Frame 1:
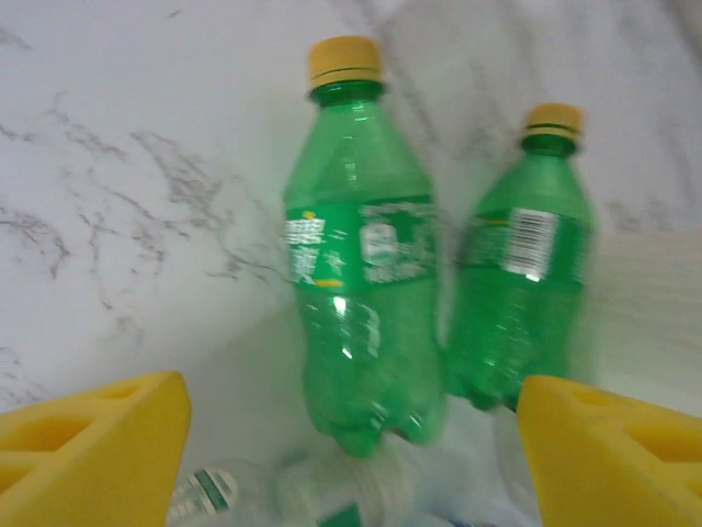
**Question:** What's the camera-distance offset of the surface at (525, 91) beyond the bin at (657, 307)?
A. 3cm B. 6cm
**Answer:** B.

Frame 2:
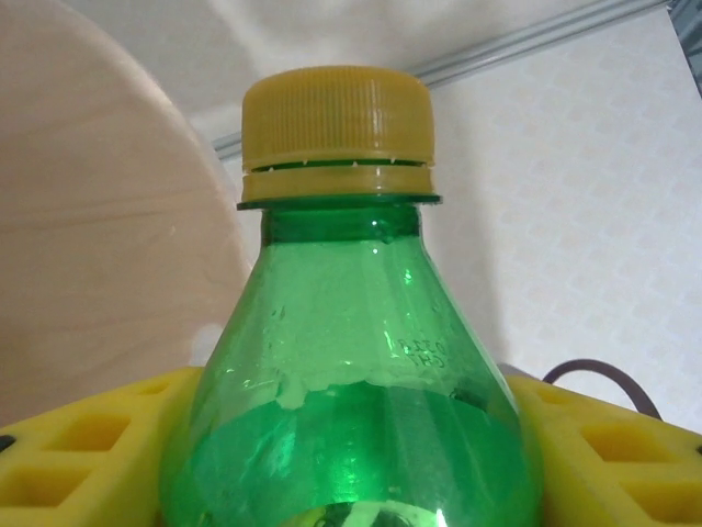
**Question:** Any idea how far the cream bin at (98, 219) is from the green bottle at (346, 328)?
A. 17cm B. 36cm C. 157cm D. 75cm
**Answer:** B.

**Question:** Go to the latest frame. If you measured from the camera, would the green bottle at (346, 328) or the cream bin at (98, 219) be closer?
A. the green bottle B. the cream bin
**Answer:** A.

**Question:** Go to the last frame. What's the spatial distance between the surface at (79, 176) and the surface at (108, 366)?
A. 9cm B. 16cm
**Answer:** B.

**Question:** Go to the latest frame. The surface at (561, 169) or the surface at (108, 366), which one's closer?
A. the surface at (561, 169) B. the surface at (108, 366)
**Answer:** B.

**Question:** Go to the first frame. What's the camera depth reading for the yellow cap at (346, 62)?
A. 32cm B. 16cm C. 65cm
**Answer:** B.

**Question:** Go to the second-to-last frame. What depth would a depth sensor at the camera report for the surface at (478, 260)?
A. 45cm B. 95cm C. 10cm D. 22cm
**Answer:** D.

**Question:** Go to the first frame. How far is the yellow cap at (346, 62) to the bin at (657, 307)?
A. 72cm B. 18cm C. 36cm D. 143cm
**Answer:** B.

